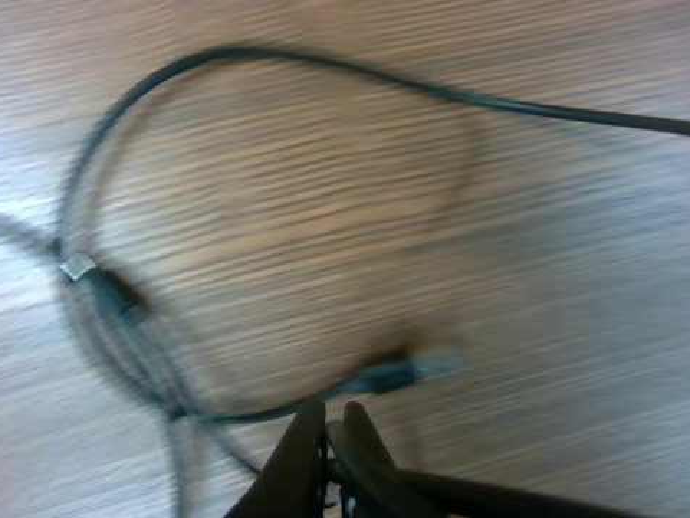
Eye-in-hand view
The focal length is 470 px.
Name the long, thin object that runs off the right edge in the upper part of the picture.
It is a cable.
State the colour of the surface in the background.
The surface is brown with greyish areas.
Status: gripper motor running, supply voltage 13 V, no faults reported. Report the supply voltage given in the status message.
The supply voltage is 13 V.
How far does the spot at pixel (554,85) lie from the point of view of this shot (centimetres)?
15.8 cm.
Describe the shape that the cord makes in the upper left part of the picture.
It bends in a rounded, curved loop.
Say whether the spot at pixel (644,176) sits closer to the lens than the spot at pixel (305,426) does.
No.
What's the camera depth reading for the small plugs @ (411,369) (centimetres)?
15.8 cm.
